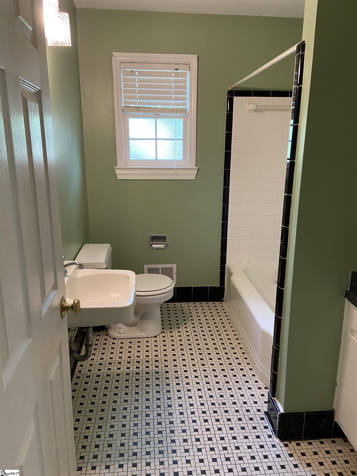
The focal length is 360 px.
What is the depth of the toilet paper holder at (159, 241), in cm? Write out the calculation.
Edges: (149, 242), (166, 242)
True size: about 15.3 cm
Apparent size = 166 - 149 = 17 px
Distance = focal length * true size / apparent size = 360 * 15.3 / 17 = 324.0 cm
